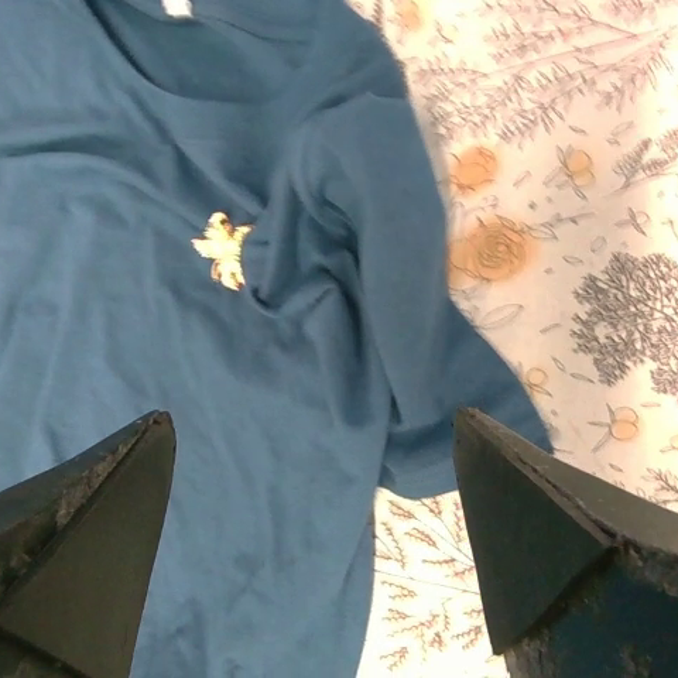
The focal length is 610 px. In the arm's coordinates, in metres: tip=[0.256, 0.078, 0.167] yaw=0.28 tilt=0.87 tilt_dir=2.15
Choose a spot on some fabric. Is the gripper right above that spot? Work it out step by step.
Fabric: pixel (103, 194)
Spot straight below the gripper: (411, 372)
Error right in the picture ~ -0.183 m
Error up in the picture ~ 0.094 m
Picture right, in the arm's axes = (cos(yaw), sin(yaw)) = (cos(0.28), sin(0.28)) = (0.961, 0.276)
Picture up, in the arm's axes = (-sin(yaw), cos(yaw)) = (-0.276, 0.961)
Move = error right * picture right + error up * picture up = -0.183 * (0.961, 0.276) + 0.094 * (-0.276, 0.961) = (-0.202, 0.040) m
Target = tip + move = (0.256, 0.078) + (-0.202, 0.040) = (0.054, 0.118) m
Length of the move = sqrt((-0.202)**2 + 0.040**2) = 0.206 m
Lined up (within 0.02 m)? 0.206 >= 0.02, so no
